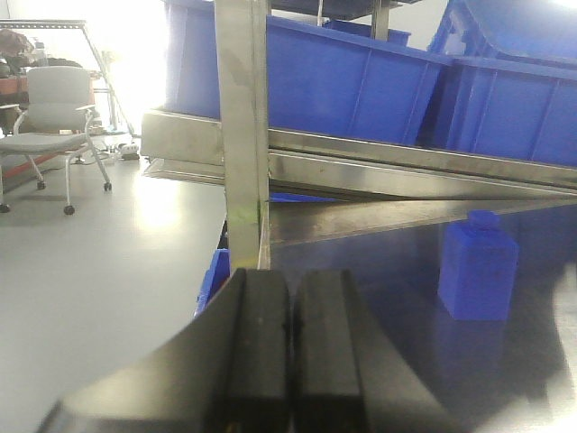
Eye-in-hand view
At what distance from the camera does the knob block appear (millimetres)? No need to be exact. 358 millimeters
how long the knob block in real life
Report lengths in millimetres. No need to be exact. 91 millimeters
